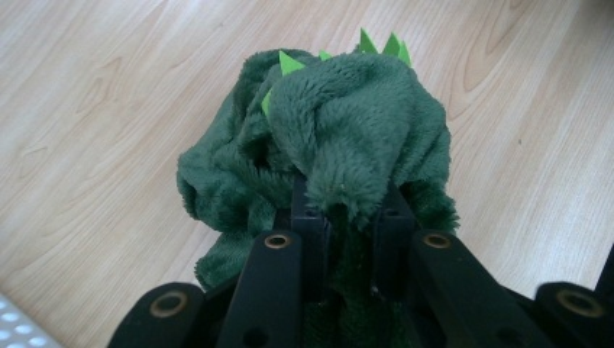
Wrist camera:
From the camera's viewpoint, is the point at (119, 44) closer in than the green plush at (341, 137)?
no
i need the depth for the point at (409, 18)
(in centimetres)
approx. 26.7 cm
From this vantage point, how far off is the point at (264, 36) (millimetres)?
approx. 273 mm
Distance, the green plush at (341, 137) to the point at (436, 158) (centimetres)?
approx. 3.8 cm
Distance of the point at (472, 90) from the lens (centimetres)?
approx. 24.7 cm
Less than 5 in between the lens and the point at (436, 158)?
yes
